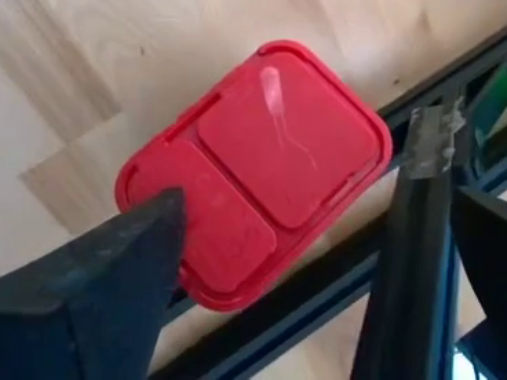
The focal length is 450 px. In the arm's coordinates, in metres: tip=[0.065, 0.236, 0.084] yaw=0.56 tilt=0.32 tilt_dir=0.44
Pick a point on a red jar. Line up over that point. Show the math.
Red jar: pixel (256, 171)
Spot straight below the gripper: (317, 193)
Error right in the image ~ -0.013 m
Error up in the image ~ 0.005 m
Image right, in the arm's axes = (cos(yaw), sin(yaw)) = (cos(0.56), sin(0.56)) = (0.847, 0.531)
Image up, in the arm's axes = (-sin(yaw), cos(yaw)) = (-0.531, 0.847)
Move = error right * image right + error up * image up = -0.013 * (0.847, 0.531) + 0.005 * (-0.531, 0.847) = (-0.014, -0.003) m
Target = tip + move = (0.065, 0.236) + (-0.014, -0.003) = (0.051, 0.233) m
Length of the move = sqrt((-0.014)**2 + (-0.003)**2) = 0.014 m
Lined up already (within 0.02 m)? 0.014 < 0.02, so yes
